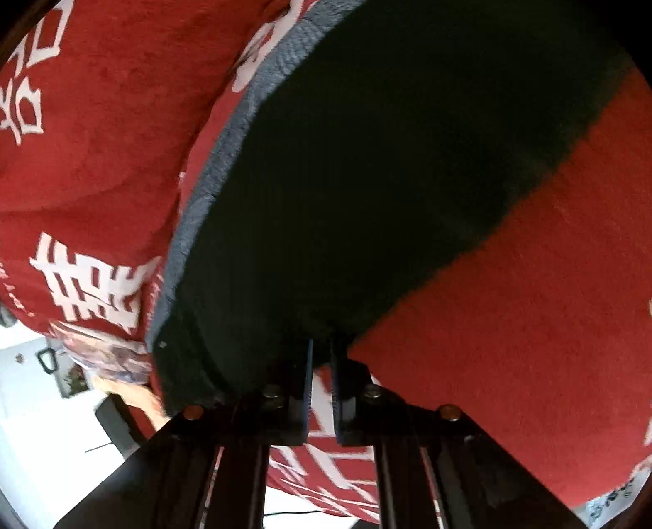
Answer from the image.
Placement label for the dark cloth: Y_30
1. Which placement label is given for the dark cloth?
Y_30
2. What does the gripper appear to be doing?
It appears to be handling or grasping a dark piece of cloth.
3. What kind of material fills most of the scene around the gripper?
Most of the scene is filled with red fabric bearing white printed characters, along with a dark cloth.
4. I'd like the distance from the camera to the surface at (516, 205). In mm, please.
about 72 mm
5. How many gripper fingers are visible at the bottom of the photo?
Two
